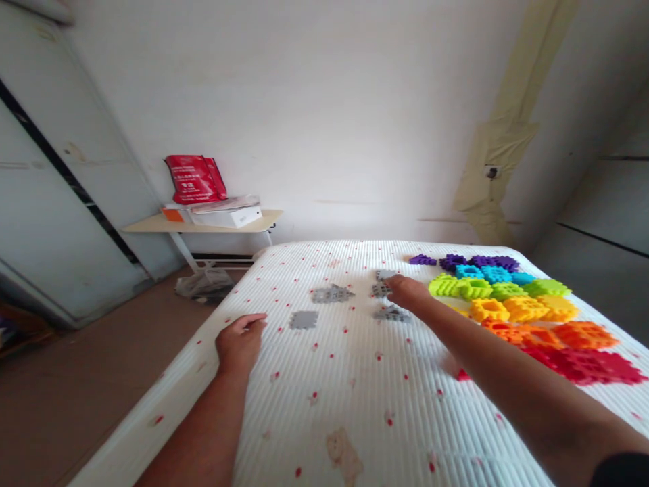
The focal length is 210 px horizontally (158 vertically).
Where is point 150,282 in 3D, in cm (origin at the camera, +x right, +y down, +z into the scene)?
(-125.1, 37.5, 172.0)

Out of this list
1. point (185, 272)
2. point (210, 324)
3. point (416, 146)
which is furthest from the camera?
point (185, 272)

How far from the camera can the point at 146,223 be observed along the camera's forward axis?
1445 mm

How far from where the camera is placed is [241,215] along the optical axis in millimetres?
1185

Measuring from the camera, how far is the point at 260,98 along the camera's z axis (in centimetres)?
132.9

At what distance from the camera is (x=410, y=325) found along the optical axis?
406 millimetres

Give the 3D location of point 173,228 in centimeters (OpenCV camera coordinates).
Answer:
(-91.2, -12.4, 142.3)

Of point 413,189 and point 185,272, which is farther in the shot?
point 185,272

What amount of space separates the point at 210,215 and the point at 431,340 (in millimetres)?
1229

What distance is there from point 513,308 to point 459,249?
32.3 centimetres

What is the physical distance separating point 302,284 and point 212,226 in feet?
3.05

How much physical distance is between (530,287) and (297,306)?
525 millimetres

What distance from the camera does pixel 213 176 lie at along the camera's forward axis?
134.3cm

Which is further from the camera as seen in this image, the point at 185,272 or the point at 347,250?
the point at 185,272

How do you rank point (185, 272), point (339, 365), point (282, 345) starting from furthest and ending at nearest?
point (185, 272), point (282, 345), point (339, 365)

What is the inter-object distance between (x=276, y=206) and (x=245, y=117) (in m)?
0.74

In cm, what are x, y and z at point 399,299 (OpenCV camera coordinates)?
(14.2, 14.0, 39.1)

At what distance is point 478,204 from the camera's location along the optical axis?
1154 millimetres

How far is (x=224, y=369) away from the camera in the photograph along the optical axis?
32.5 centimetres

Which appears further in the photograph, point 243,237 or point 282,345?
point 243,237

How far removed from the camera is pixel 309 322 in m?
0.44

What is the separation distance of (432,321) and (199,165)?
148.7 cm

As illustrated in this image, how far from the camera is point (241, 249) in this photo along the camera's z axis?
67.67 inches
